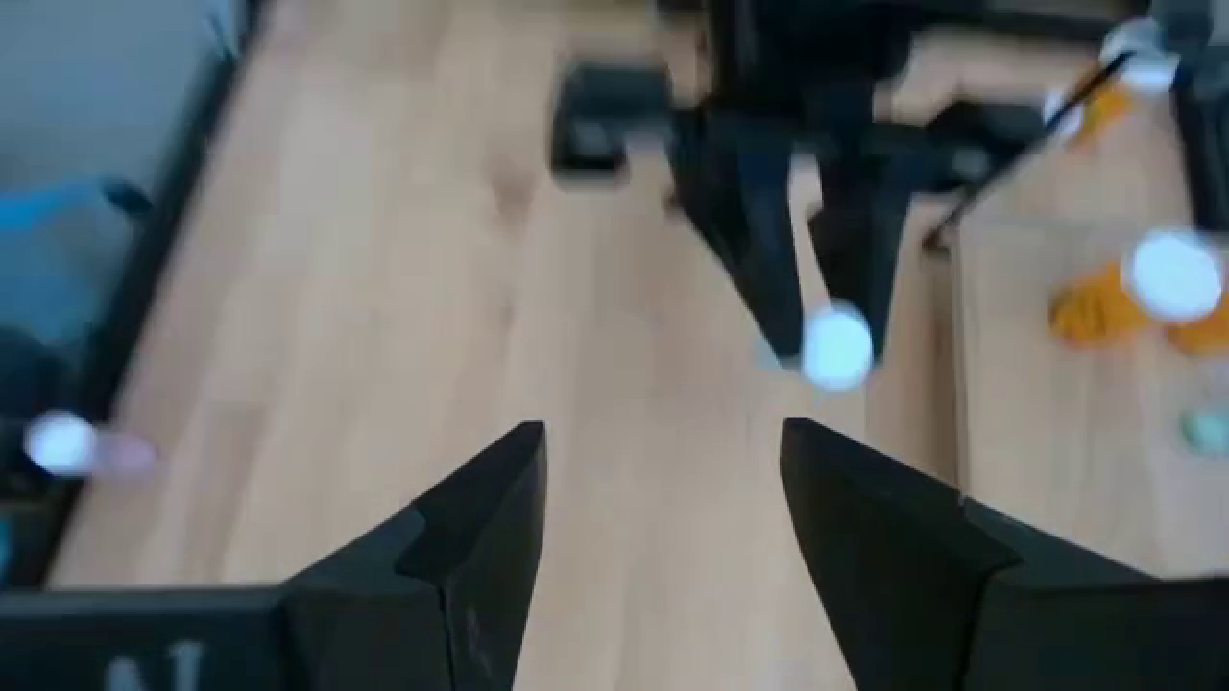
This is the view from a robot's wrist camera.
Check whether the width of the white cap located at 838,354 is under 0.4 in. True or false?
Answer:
False.
